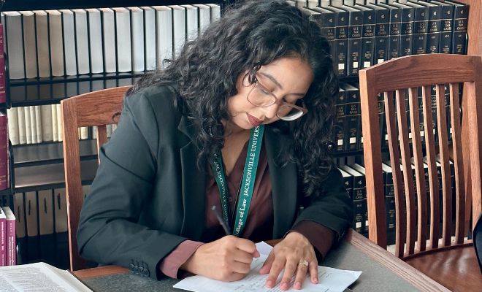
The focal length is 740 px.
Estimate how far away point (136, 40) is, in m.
2.627
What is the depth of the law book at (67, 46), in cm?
254.9
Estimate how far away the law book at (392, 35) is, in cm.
281.6
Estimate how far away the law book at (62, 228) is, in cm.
280.9
